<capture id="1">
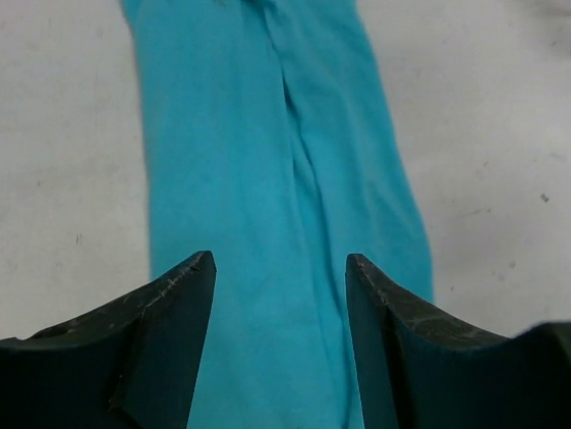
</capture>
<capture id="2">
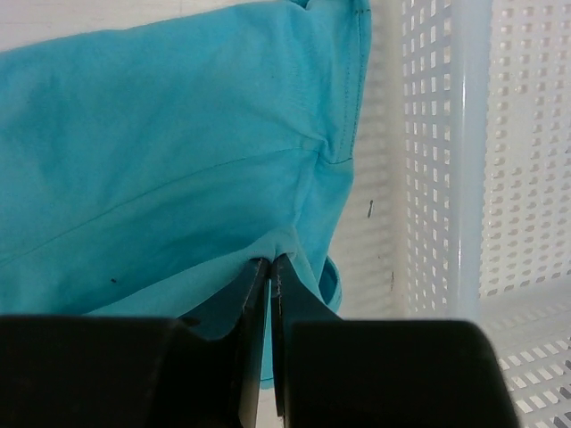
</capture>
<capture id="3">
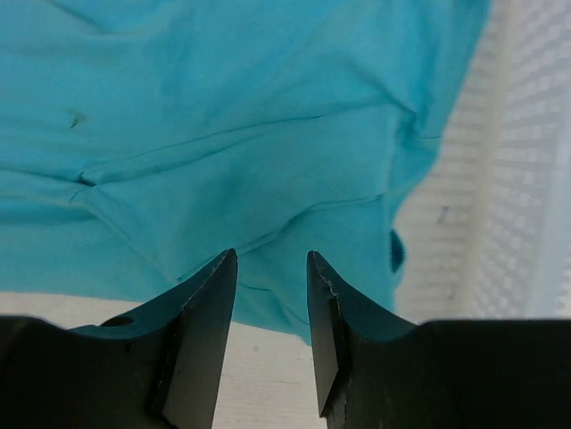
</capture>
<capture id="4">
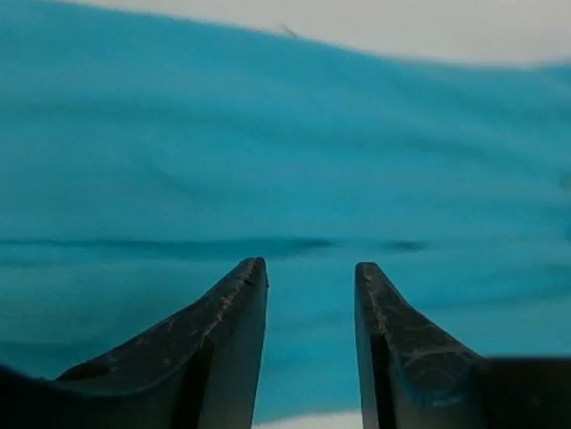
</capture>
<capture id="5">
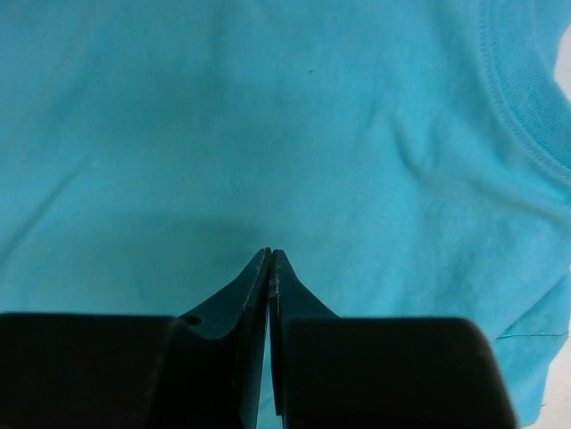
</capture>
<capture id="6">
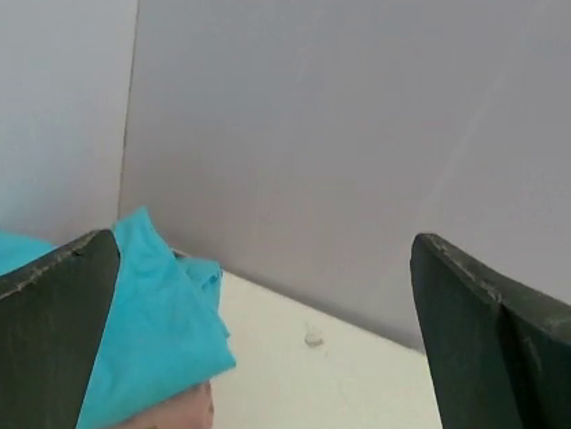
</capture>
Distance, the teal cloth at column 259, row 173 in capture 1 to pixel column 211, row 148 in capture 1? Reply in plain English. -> Measured point to point, the teal cloth at column 259, row 173 in capture 1 and pixel column 211, row 148 in capture 1 are 0.039 m apart.
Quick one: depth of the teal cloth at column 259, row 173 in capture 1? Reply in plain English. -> The distance from the camera to the teal cloth at column 259, row 173 in capture 1 is 0.293 m.
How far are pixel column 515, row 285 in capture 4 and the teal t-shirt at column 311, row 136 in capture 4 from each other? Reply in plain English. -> In the real scene, pixel column 515, row 285 in capture 4 and the teal t-shirt at column 311, row 136 in capture 4 are separated by 0.128 m, point to point.
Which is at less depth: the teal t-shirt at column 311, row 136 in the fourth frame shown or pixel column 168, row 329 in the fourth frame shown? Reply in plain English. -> Looking at the teal t-shirt at column 311, row 136 in the fourth frame shown and pixel column 168, row 329 in the fourth frame shown, what sits nearer the lens is pixel column 168, row 329 in the fourth frame shown.
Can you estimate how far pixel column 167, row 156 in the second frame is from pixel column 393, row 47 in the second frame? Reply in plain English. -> A straight line from pixel column 393, row 47 in the second frame to pixel column 167, row 156 in the second frame would be 0.150 m long.
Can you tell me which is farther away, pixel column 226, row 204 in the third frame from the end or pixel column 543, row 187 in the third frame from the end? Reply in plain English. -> Seen from the camera, of pixel column 226, row 204 in the third frame from the end and pixel column 543, row 187 in the third frame from the end the further one is pixel column 543, row 187 in the third frame from the end.
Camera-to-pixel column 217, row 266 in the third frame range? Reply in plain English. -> From where the picture was taken, pixel column 217, row 266 in the third frame is about 0.122 m away.
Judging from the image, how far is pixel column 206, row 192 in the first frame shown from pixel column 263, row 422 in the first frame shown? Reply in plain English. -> The straight-line distance between pixel column 206, row 192 in the first frame shown and pixel column 263, row 422 in the first frame shown is 0.158 m.
